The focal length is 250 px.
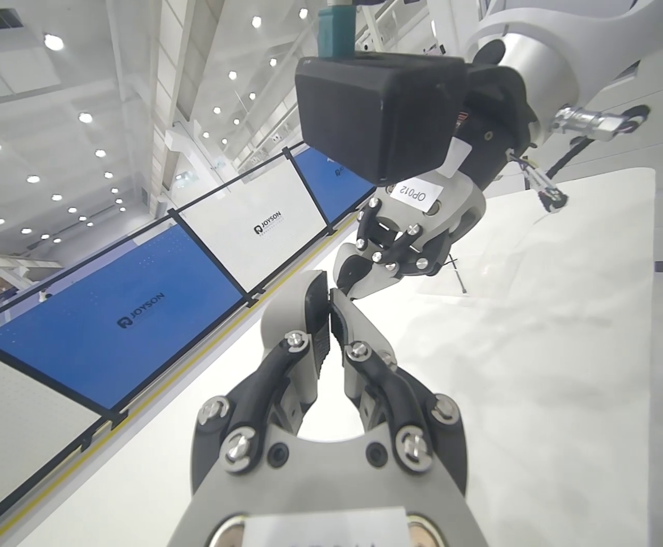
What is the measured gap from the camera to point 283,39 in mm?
4063

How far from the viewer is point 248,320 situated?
242.5 cm

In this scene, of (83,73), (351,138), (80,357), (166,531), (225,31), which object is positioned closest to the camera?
(351,138)

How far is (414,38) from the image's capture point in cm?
349.3

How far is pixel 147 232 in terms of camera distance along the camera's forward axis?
86.98 inches

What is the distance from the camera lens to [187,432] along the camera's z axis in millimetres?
384

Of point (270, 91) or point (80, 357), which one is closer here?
point (80, 357)

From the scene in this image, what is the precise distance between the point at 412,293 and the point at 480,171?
23.3cm

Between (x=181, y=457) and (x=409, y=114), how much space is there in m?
0.481

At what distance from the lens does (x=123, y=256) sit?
214.0 cm

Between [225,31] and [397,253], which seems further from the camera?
[225,31]

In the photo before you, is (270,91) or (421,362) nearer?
(421,362)

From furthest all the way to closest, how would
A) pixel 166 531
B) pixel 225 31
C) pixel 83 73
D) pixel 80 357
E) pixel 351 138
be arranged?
pixel 225 31 > pixel 83 73 > pixel 80 357 > pixel 166 531 > pixel 351 138

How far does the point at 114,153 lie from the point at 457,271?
20.446ft

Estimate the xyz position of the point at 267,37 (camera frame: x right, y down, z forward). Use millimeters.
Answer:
(-1064, -4340, 3915)

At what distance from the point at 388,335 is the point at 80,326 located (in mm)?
2906

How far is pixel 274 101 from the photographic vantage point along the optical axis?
4.519m

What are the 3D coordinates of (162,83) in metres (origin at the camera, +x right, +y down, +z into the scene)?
(-2.609, -3.231, 3.559)

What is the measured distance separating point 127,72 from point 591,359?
17.795 ft

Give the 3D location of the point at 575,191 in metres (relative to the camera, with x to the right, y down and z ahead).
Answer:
(0.370, -0.150, 0.342)

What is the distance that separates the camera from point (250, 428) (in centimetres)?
6.5

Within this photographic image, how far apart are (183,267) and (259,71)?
4295 mm

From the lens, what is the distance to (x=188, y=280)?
2397 millimetres
